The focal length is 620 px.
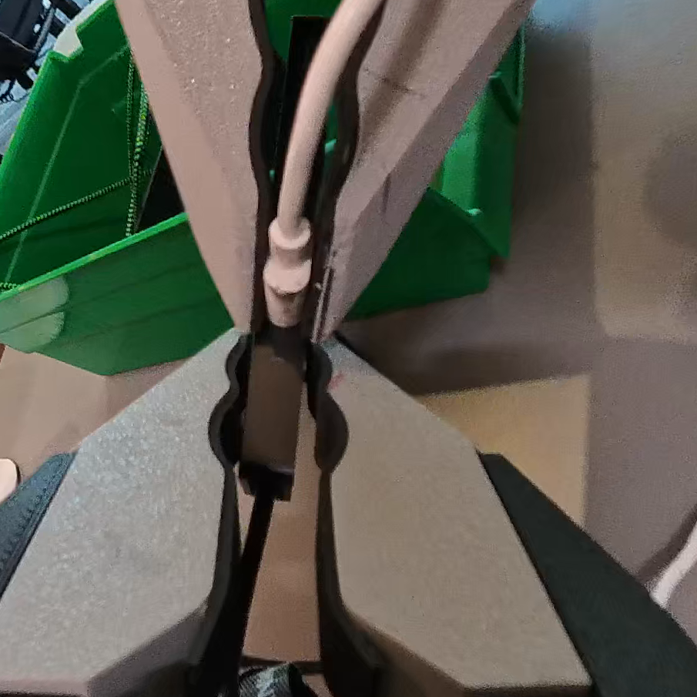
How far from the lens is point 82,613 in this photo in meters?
0.065

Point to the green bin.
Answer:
(85, 293)

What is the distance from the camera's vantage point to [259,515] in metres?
0.113

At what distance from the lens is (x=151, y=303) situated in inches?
11.00

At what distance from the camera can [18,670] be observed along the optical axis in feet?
0.193

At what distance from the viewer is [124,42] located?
15.64 inches

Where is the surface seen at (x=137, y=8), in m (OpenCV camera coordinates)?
(-0.031, -0.048, 0.089)

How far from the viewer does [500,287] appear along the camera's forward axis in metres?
0.251

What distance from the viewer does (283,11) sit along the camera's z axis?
358 millimetres

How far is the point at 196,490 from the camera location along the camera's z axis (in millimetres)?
84
